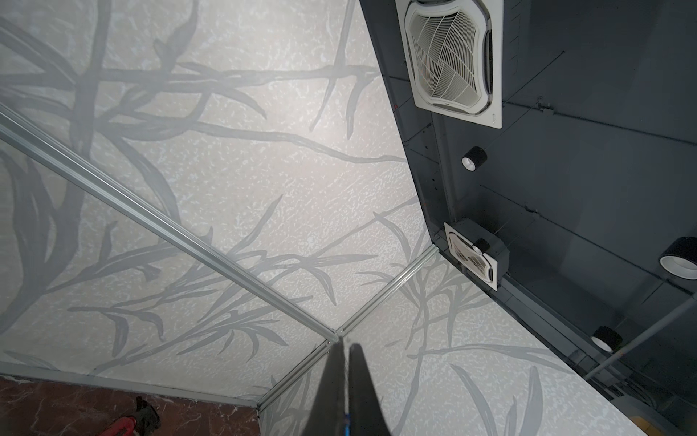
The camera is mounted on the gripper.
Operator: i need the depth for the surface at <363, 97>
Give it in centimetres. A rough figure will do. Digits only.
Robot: 57
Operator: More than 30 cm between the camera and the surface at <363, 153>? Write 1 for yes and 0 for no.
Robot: 1
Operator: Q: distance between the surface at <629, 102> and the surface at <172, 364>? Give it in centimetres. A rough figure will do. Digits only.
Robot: 301
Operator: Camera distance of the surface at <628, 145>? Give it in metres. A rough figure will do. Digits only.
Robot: 1.94
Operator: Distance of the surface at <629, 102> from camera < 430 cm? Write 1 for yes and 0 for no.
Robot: 1
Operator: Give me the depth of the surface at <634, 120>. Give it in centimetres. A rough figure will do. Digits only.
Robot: 182
